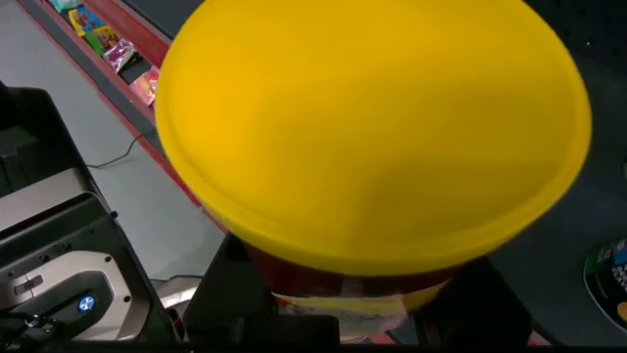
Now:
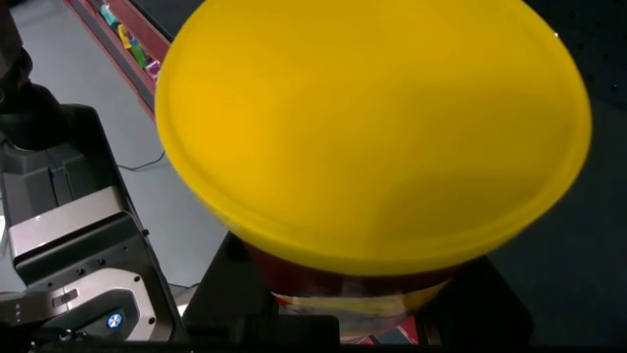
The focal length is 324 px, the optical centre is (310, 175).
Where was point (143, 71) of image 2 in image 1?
[101, 58]
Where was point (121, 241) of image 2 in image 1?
[88, 224]
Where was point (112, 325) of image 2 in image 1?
[84, 308]
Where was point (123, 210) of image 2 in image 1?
[87, 191]
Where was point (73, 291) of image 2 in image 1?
[38, 277]
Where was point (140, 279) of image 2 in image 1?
[111, 259]
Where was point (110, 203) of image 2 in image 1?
[72, 185]
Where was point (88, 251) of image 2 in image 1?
[51, 236]
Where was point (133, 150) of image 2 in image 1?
[98, 146]
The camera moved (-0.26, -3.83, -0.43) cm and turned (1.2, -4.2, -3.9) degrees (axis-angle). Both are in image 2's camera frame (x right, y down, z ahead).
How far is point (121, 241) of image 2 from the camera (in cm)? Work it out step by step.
Same point in image 1: (88, 224)
Lens distortion: small
Corrected for the turn = (88, 224) rotated by (-1.2, 4.2, 3.9) degrees = (118, 215)
Shift in y = 215 - 241 = -26 px
Pixels from centre = 215 - 175 = 40 px
Depth = (focal length × move down - pixels from centre × move ahead) / shift = (324 × (-3.83) - 40 × (-0.43)) / (-26) = (-1240.92 - (-17.2)) / (-26) = -1223.72 / (-26) = 47.1 cm
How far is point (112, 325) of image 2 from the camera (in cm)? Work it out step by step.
Same point in image 1: (84, 308)
Lens distortion: small
Corrected for the turn = (84, 308) rotated by (-1.2, 4.2, 3.9) degrees = (108, 295)
Shift in y = 295 - 325 = -30 px
Pixels from centre = 295 - 175 = 120 px
Depth = (focal length × move down - pixels from centre × move ahead) / shift = (324 × (-3.83) - 120 × (-0.43)) / (-30) = (-1240.92 - (-51.6)) / (-30) = -1189.32 / (-30) = 39.6 cm
